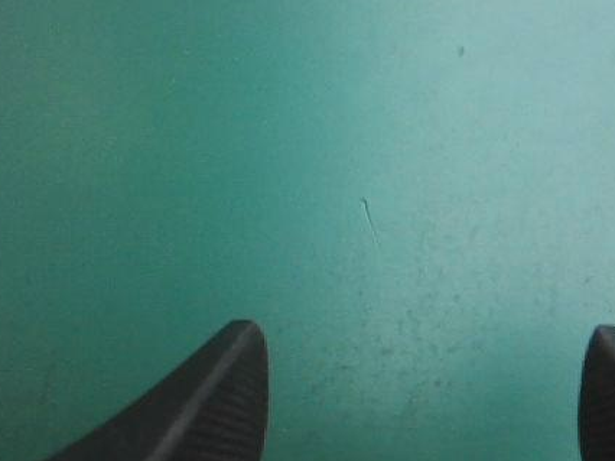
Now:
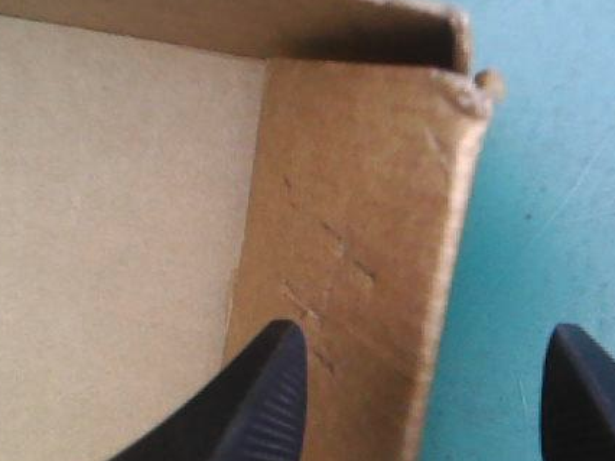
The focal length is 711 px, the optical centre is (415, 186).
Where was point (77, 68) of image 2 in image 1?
out of view
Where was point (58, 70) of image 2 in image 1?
out of view
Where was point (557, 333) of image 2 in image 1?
on the gripper
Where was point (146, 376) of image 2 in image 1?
out of view
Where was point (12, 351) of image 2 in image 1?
out of view
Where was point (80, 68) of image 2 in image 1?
out of view
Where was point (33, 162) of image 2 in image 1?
out of view
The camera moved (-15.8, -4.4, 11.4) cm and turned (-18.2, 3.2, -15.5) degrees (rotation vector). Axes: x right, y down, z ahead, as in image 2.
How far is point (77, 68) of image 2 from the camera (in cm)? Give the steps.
Same point in image 1: out of view, so can't triangulate
Depth by eye ~ 22.0 cm
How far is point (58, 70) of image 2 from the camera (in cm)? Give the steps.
Same point in image 1: out of view, so can't triangulate
Depth by eye ~ 22.1 cm
